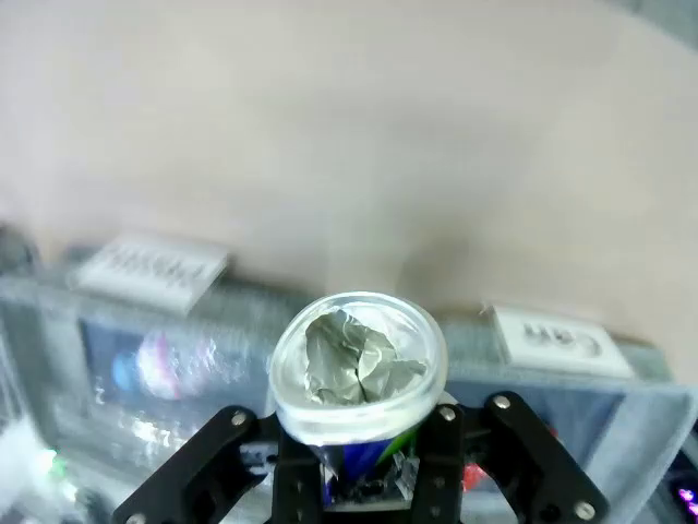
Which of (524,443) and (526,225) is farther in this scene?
(526,225)

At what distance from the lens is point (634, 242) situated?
28.3cm

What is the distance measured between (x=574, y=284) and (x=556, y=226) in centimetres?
5.4

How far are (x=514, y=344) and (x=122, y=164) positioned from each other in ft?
1.197

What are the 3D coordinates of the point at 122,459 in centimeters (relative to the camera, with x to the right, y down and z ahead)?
(-24.7, 20.6, 34.6)

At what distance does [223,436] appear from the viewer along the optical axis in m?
0.103

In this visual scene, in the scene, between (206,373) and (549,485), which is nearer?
(549,485)

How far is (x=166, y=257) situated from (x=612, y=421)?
0.453m

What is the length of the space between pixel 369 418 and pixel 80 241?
38.0 cm

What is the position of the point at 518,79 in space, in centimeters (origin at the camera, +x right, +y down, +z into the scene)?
(13.1, -14.8, 26.3)

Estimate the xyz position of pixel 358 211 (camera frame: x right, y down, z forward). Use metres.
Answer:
(0.007, -0.046, 0.304)

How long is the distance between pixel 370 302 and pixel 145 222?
28.5 centimetres

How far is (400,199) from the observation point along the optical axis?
0.298m

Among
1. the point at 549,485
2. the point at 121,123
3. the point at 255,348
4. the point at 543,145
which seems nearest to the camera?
the point at 549,485

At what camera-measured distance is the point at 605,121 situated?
26.1cm

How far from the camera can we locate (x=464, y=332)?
0.281 metres

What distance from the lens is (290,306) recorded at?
30.1cm

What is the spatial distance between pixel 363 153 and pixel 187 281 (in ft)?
0.550

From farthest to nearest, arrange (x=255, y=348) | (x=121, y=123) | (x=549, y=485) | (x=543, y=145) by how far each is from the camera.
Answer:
(x=121, y=123) > (x=543, y=145) > (x=255, y=348) > (x=549, y=485)

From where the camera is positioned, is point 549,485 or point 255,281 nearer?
point 549,485

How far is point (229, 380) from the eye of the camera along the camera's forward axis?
0.350 meters

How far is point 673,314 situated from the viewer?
29.4 centimetres

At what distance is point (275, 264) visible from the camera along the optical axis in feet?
1.061
